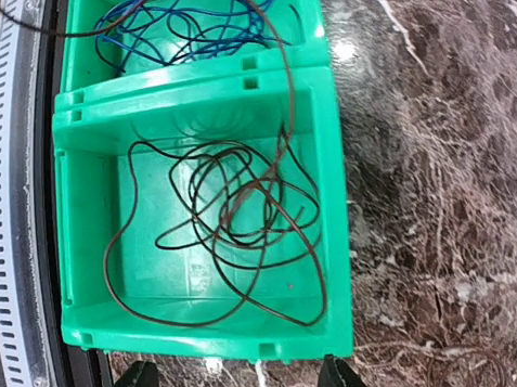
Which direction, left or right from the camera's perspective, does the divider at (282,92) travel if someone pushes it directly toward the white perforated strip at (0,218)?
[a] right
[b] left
[b] left
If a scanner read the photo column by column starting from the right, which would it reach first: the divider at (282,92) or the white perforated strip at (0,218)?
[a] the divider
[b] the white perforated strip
[a] the divider
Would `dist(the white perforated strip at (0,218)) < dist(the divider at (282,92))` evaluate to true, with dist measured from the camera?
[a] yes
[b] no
[b] no
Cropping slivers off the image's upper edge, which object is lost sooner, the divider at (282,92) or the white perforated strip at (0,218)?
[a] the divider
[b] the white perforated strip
[a] the divider
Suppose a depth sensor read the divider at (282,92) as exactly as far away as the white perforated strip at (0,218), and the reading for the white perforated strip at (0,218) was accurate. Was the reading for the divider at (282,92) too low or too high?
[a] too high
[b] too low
[a] too high
